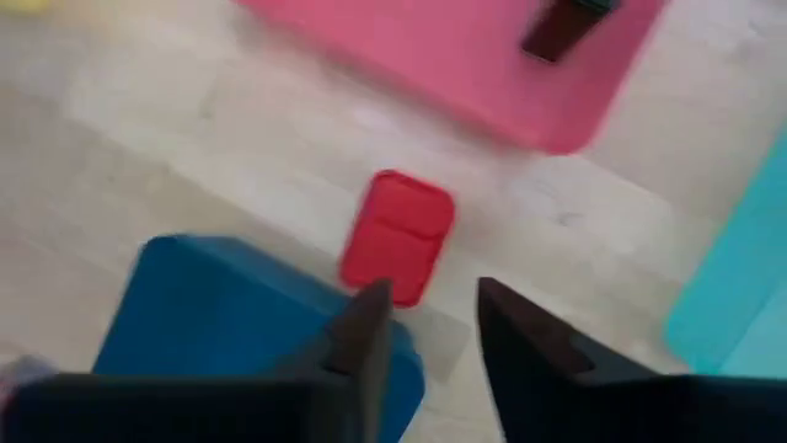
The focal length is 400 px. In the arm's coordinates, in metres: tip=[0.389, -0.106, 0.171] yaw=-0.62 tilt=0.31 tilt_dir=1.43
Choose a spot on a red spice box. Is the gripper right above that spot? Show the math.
Red spice box: pixel (396, 236)
Spot straight below the gripper: (444, 242)
Offset right in the image ≈ -0.024 m
Offset up in the image ≈ 0.003 m
Image right, in the arm's axes = (cos(yaw), sin(yaw)) = (cos(-0.62), sin(-0.62)) = (0.814, -0.581)
Image up, in the arm's axes = (-sin(yaw), cos(yaw)) = (0.581, 0.814)
Move = offset right * image right + offset up * image up = -0.024 * (0.814, -0.581) + 0.003 * (0.581, 0.814) = (-0.018, 0.016) m
New position = tip + move = (0.389, -0.106) + (-0.018, 0.016) = (0.371, -0.090) m
Length of the move = sqrt((-0.018)^2 + 0.016^2) = 0.024 m
Lined up (within 0.02 m)? 0.024 >= 0.02, so no
